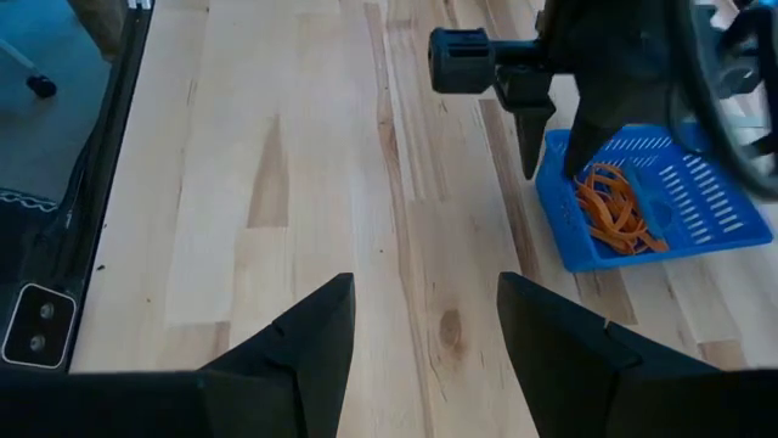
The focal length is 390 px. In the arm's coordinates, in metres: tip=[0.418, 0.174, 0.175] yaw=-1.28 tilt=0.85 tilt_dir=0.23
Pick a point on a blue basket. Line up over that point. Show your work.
Blue basket: at (711, 223)
Going straight down, the gripper lands at: (393, 370)
Offset right in the image ≈ 0.266 m
Offset up in the image ≈ 0.118 m
Image right, in the arm's axes = (cos(yaw), sin(yaw)) = (cos(-1.28), sin(-1.28)) = (0.287, -0.958)
Image up, in the arm's axes = (-sin(yaw), cos(yaw)) = (0.958, 0.287)
Move = offset right · image right + offset up · image up = 0.266 · (0.287, -0.958) + 0.118 · (0.958, 0.287) = (0.189, -0.221) m
New position = tip + move = (0.418, 0.174) + (0.189, -0.221) = (0.607, -0.047) m
Length of the move = √(0.189² + (-0.221)²) = 0.291 m
Lined up before the move (within 0.02 m)? 0.291 ≥ 0.02, so no
